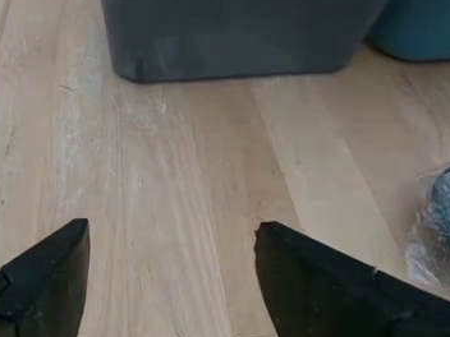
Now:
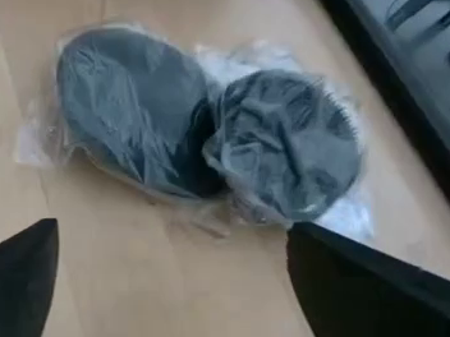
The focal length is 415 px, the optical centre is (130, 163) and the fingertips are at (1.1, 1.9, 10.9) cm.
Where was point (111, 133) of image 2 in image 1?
out of view
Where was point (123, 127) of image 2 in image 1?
out of view
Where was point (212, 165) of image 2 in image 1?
out of view
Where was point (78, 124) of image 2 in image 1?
out of view
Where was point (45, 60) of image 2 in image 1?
[405, 191]
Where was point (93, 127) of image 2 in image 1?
out of view
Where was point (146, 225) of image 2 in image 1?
out of view
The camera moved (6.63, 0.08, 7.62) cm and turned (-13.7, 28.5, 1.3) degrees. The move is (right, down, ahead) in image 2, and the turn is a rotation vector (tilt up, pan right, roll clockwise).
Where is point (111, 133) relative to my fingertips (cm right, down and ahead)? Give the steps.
Match in image 1: out of view, so can't triangulate
Estimated depth ≈ 17.2 cm
Right of the camera = (x - centre x) × depth / focal length = (111 - 130) × 17.2 / 415 = -0.8 cm
Down from the camera = (y - centre y) × depth / focal length = (133 - 163) × 17.2 / 415 = -1.2 cm
From the fingertips = (right, down, depth) - fingertips = (-0.8, -1.2, 17.2) - (1.1, 1.9, 10.9) = (-1.9, -3.1, 6.3) cm
Between the fingers? no
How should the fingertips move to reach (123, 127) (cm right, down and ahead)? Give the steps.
Match in image 1: out of view, so can't triangulate
Estimated depth ≈ 17.7 cm
Right of the camera = (x - centre x) × depth / focal length = (123 - 130) × 17.7 / 415 = -0.3 cm
Down from the camera = (y - centre y) × depth / focal length = (127 - 163) × 17.7 / 415 = -1.5 cm
From the fingertips = (right, down, depth) - fingertips = (-0.3, -1.5, 17.7) - (1.1, 1.9, 10.9) = (-1.4, -3.4, 6.8) cm
Between the fingers? no
